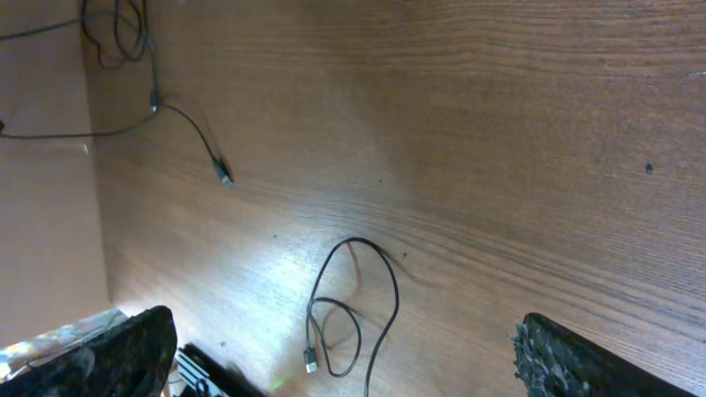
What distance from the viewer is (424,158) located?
12.92 inches

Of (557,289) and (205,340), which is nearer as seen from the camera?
(557,289)

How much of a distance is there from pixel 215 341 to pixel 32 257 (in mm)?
472

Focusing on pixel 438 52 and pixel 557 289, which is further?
pixel 438 52

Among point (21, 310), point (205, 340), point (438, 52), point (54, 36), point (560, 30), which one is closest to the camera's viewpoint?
point (560, 30)

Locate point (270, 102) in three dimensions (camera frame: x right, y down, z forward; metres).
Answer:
(-0.096, -0.116, 0.432)

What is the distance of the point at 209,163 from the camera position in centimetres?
52.9

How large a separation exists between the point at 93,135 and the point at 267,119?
56.0cm

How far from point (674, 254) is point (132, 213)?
80.4 cm

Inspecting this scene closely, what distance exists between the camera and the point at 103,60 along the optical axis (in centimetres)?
68.1

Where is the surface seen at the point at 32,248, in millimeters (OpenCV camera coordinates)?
(-660, 106, 737)

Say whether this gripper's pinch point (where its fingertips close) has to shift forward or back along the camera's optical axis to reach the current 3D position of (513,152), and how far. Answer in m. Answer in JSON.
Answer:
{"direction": "forward", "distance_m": 0.188}

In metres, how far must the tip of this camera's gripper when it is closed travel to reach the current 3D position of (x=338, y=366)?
0.39

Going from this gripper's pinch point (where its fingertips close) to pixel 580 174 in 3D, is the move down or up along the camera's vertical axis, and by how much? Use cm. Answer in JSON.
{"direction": "up", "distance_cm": 5.1}

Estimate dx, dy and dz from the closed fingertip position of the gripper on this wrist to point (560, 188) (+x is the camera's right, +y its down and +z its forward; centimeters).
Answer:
(15.9, -4.2, 17.2)

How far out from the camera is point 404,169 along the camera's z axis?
34.1 centimetres

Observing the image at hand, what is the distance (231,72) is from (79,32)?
49.9 centimetres

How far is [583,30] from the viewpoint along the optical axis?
0.802 feet

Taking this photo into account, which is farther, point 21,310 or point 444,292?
point 21,310

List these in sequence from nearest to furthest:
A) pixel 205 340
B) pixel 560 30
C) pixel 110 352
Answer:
pixel 110 352 → pixel 560 30 → pixel 205 340

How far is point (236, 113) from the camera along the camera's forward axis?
1.551 feet

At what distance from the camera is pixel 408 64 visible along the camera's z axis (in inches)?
12.71

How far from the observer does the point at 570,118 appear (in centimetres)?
25.7

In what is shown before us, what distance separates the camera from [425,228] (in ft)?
1.11

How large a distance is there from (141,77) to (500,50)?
1.906 ft

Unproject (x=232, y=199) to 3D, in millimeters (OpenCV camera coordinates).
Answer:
(-167, 2, 508)

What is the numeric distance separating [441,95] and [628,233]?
0.567ft
